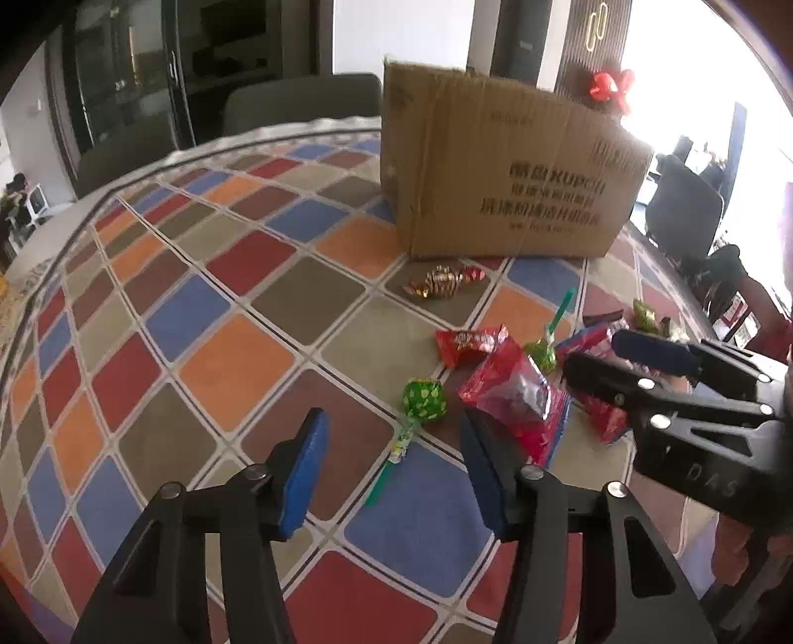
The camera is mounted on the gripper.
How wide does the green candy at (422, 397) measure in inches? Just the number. 0.9
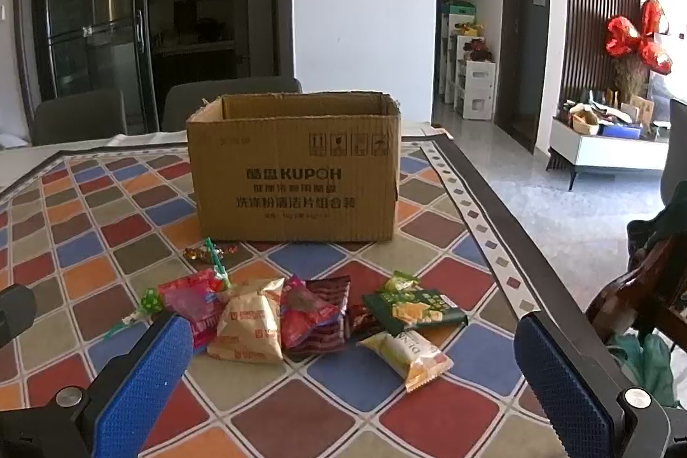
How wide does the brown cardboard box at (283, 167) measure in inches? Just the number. 8.8
